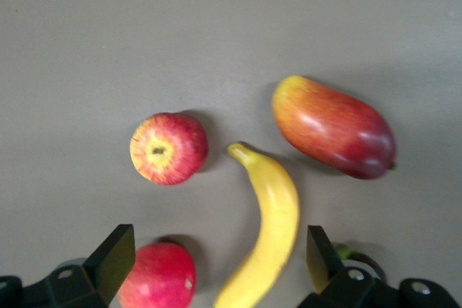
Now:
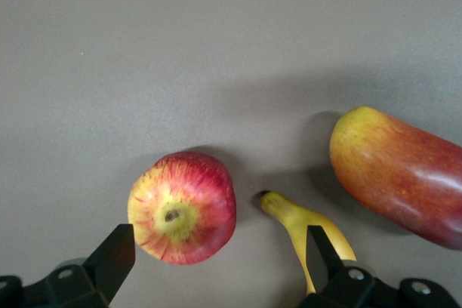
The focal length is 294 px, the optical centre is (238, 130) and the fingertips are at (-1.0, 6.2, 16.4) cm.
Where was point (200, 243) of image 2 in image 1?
[175, 168]
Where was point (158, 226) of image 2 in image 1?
[148, 157]
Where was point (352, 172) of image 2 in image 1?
[281, 121]
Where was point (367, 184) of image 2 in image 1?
[290, 129]
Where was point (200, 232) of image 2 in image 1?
[175, 161]
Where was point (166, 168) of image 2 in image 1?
[153, 119]
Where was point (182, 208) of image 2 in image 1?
[163, 145]
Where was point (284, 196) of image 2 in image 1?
[244, 145]
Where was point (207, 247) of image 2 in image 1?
[180, 172]
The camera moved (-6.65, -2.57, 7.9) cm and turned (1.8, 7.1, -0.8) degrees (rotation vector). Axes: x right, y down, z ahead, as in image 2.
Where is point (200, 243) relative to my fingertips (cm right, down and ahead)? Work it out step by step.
In image 1: (175, 168)
Lens distortion: small
Without the rotation = (175, 168) rotated by (-1.8, -7.1, 0.8) degrees = (135, 178)
Parallax in x = 135 - 200 = -65 px
Pixels from centre = 135 - 238 = -103 px
Depth = (focal length * move right - pixels from centre * move ahead) / parallax = (294 * (-6.65) - (-103) * 7.9) / (-65) = (-1955.1 - (-813.7)) / (-65) = -1141.4 / (-65) = 17.6 cm
Right of the camera = (x - centre x) * depth / focal length = (200 - 238) * 17.6 / 294 = -2.3 cm
Down from the camera = (y - centre y) * depth / focal length = (243 - 130) * 17.6 / 294 = 6.8 cm
Offset = (right, down, depth) - fingertips = (-2.3, 6.8, 17.6) - (-1.0, 6.2, 16.4) = (-1.3, 0.6, 1.2) cm
Would the fingertips close on that exact spot? maybe
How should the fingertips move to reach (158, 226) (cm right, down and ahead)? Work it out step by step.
In image 1: (148, 157)
Lens distortion: small
Without the rotation = (148, 157) rotated by (-1.8, -7.1, 0.8) degrees = (106, 166)
Parallax in y = 166 - 226 = -60 px
Pixels from centre = 166 - 130 = 36 px
Depth = (focal length * move down - pixels from centre * move ahead) / parallax = (294 * (-2.57) - 36 * 7.9) / (-60) = (-755.58 - 284.4) / (-60) = -1039.98 / (-60) = 17.3 cm
Right of the camera = (x - centre x) * depth / focal length = (158 - 238) * 17.3 / 294 = -4.7 cm
Down from the camera = (y - centre y) * depth / focal length = (226 - 130) * 17.3 / 294 = 5.6 cm
Offset = (right, down, depth) - fingertips = (-4.7, 5.6, 17.3) - (-1.0, 6.2, 16.4) = (-3.7, -0.6, 0.9) cm
Would the fingertips close on that exact spot? maybe
